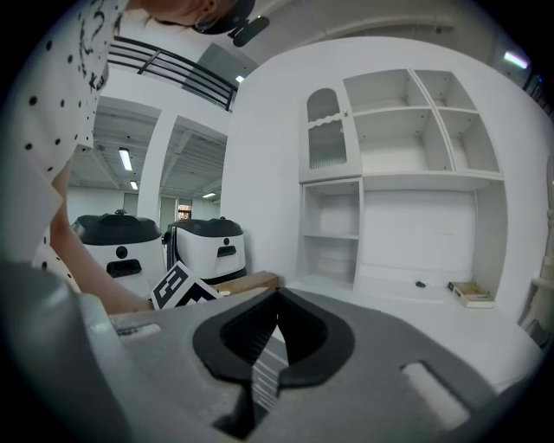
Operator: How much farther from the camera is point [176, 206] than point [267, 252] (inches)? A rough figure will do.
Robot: 164
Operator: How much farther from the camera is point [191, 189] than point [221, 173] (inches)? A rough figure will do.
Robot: 57
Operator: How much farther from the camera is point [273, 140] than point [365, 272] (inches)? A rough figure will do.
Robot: 18
